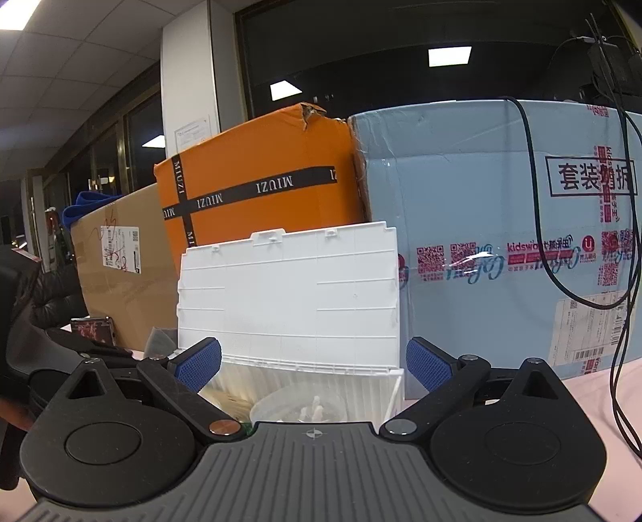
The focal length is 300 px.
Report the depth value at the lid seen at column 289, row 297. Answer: 22.6 centimetres
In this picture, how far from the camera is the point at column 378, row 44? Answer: 238.9 centimetres
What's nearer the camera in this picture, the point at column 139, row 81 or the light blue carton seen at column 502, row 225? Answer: The light blue carton seen at column 502, row 225
